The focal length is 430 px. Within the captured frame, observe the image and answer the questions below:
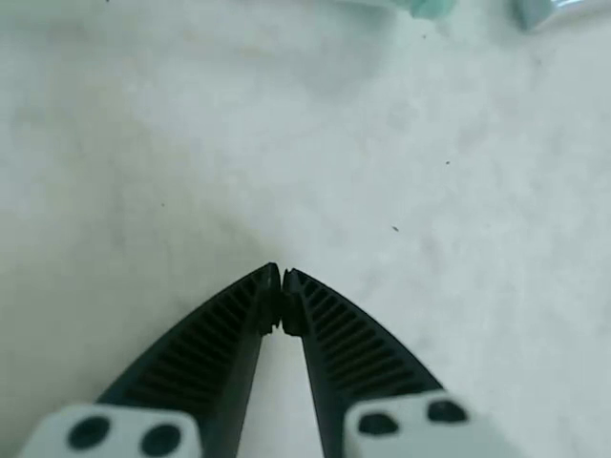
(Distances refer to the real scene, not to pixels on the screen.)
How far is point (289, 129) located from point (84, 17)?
0.08 m

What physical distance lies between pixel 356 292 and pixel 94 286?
0.09m

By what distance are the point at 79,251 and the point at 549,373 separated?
6.31 inches

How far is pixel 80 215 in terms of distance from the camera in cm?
14.4

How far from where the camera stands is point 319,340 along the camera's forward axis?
0.331 feet

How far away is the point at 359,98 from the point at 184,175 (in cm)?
6.5

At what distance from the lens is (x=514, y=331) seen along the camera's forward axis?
142 millimetres

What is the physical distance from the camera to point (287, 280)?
13.1cm

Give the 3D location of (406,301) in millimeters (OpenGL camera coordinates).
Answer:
(31, -24, -143)

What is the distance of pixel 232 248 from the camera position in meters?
0.14

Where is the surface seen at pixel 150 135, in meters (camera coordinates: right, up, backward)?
(-0.055, 0.032, -0.146)

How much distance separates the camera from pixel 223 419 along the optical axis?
0.272 feet

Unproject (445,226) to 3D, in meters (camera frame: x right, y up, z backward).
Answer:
(0.044, 0.001, -0.144)

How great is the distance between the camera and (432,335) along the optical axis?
0.14 metres

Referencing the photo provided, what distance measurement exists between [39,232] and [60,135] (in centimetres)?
3.4

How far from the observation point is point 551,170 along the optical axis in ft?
0.48

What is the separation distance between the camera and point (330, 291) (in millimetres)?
119

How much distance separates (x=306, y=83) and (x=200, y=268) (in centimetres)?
7.3
